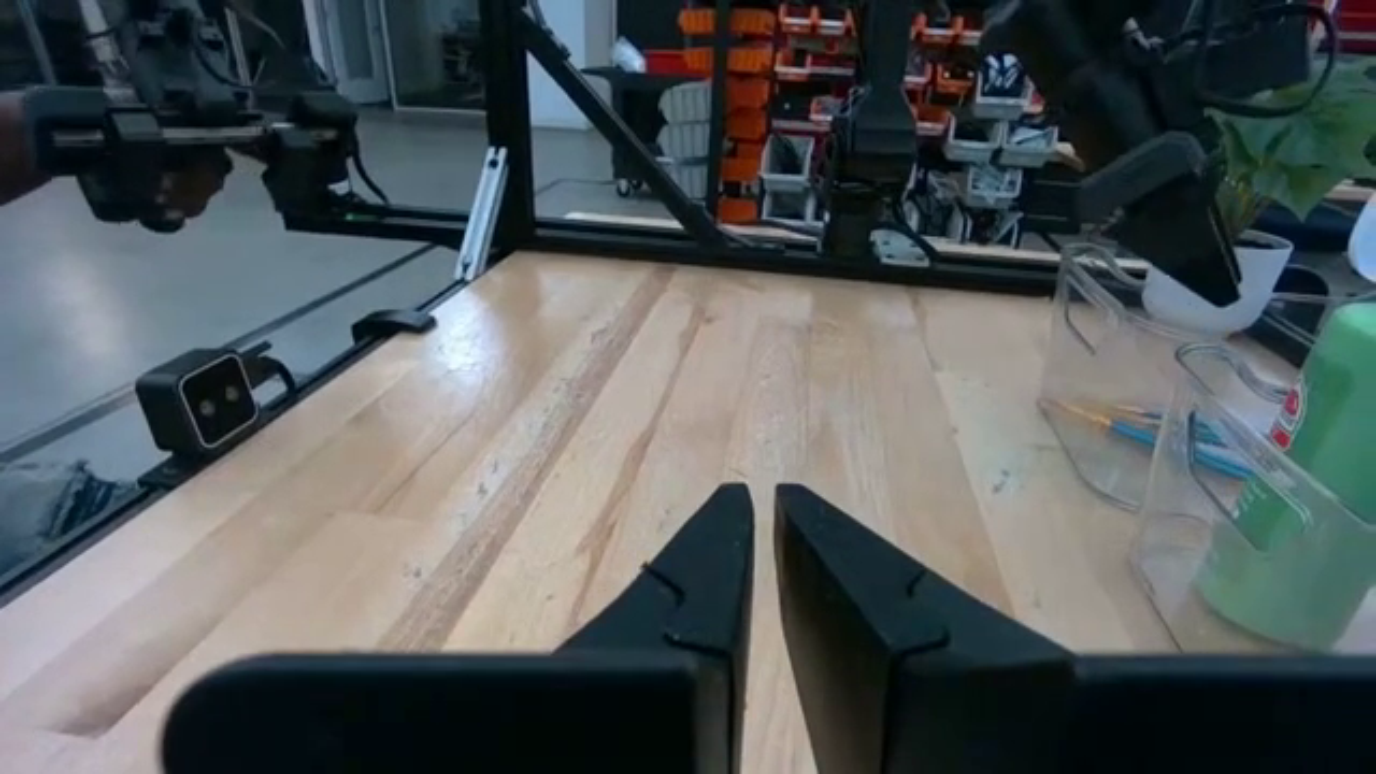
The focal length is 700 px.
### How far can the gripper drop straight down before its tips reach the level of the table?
I'd estimate 16.1 cm.

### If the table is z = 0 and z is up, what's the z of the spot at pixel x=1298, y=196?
Its height is 14.0 cm.

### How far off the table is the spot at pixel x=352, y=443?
It's 0.0 cm up.

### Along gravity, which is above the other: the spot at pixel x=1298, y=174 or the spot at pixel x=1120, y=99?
It's the spot at pixel x=1120, y=99.

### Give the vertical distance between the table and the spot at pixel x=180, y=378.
Its height is 4.9 cm.

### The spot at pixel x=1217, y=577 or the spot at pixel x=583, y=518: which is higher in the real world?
The spot at pixel x=1217, y=577 is higher.

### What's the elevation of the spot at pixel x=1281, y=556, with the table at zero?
It's 5.4 cm up.

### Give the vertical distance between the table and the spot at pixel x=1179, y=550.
Its height is 1.6 cm.

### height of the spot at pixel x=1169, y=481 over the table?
It's 5.7 cm up.

